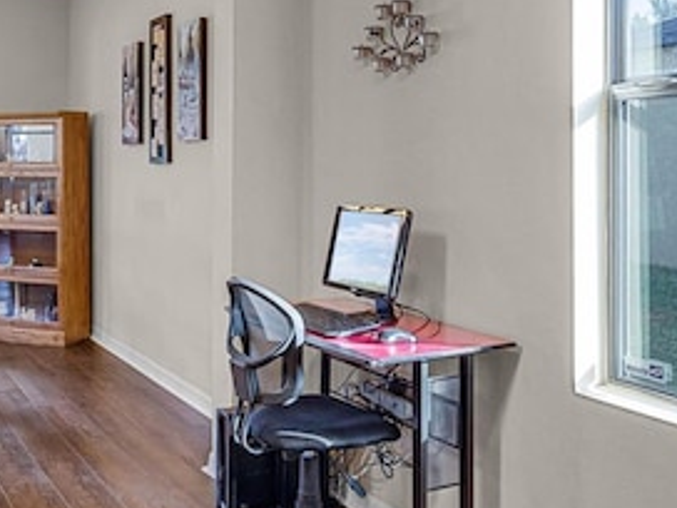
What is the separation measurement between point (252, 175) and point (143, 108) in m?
1.94

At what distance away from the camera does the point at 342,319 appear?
272 cm

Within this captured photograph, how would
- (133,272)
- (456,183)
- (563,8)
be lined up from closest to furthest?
(563,8) → (456,183) → (133,272)

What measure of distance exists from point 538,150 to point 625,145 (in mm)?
223

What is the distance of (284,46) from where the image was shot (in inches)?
134

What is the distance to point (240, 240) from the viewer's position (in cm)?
339

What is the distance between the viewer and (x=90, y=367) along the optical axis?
5.28 m

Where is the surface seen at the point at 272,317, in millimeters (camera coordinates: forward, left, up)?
(2360, 178, -163)

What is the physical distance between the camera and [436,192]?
279cm

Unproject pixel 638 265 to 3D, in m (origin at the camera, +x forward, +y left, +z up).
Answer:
(2.30, -0.75, -0.02)

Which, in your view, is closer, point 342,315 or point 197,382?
point 342,315

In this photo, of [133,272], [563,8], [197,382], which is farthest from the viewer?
[133,272]

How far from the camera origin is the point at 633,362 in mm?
2339

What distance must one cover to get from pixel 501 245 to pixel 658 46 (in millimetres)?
689

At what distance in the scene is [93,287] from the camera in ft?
19.7

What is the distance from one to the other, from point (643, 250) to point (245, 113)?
64.2 inches

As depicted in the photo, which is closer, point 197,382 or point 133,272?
point 197,382

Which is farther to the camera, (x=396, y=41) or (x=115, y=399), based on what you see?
(x=115, y=399)

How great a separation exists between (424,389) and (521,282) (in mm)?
399

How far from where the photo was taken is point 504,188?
253cm

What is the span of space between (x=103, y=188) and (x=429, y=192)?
3.52m

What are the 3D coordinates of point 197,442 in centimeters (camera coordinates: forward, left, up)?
(400, 63, -82)

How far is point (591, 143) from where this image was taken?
229 centimetres
